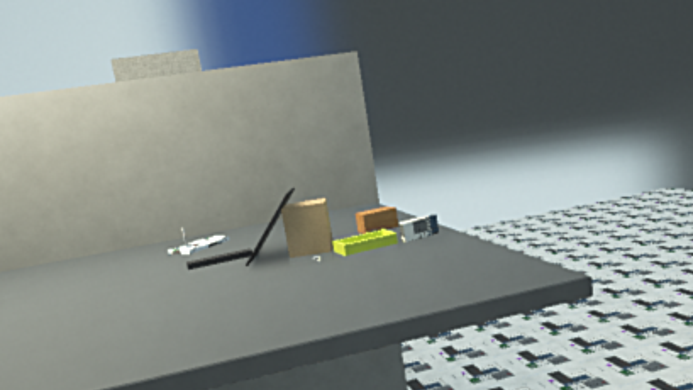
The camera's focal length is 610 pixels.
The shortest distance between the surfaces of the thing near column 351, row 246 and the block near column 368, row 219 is 100 millimeters.
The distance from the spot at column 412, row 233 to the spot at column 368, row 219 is 172 millimeters.
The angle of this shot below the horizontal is 6 degrees.
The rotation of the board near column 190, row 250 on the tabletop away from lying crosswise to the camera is 59 degrees.
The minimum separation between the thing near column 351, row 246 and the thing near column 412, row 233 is 11 millimeters.
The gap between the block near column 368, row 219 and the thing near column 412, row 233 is 150 millimeters.
